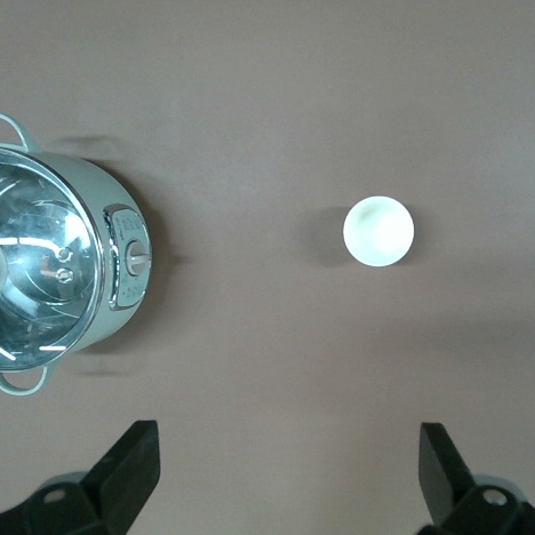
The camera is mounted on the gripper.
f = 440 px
The side offset from the fingertips to the cup works out to 81 mm right.
The depth of the cup is 519 mm.
